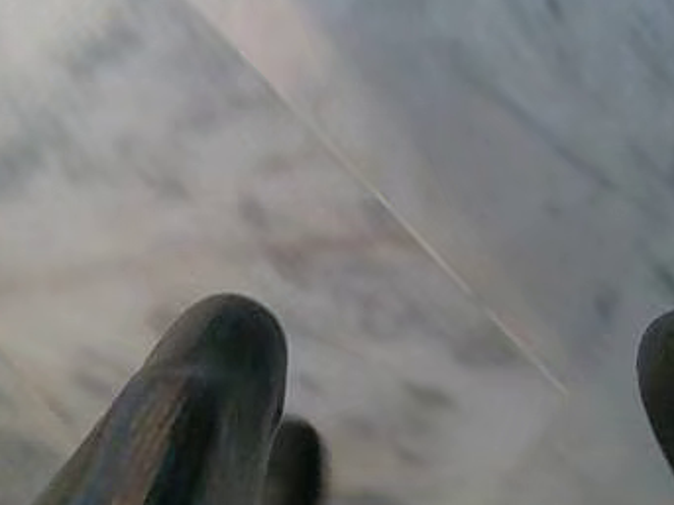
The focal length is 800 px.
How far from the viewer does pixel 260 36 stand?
2.214 feet

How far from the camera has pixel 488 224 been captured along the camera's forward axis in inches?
25.52

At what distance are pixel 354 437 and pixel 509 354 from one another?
0.14m

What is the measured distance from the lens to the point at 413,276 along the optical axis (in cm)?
64.6

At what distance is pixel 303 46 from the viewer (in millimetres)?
672

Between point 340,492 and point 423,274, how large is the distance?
0.19 metres

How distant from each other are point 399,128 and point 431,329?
167 mm

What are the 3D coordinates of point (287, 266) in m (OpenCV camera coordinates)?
(-0.040, 0.012, 0.651)

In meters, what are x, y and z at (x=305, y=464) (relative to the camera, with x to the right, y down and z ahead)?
(-0.024, 0.165, 0.611)

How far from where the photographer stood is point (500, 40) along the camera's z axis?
666 mm

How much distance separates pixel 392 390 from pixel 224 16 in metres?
0.34

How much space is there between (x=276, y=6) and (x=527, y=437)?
1.347 ft

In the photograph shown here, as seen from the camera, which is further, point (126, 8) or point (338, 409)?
point (126, 8)

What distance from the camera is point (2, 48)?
27.05 inches

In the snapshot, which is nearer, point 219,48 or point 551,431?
point 551,431

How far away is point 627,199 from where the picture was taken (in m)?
0.65

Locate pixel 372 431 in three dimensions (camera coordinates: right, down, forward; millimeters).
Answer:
(29, 144, 632)

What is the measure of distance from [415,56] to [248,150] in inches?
6.27

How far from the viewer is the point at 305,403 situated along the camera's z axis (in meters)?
0.64

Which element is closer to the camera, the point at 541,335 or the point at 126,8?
the point at 541,335

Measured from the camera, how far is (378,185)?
2.151 ft
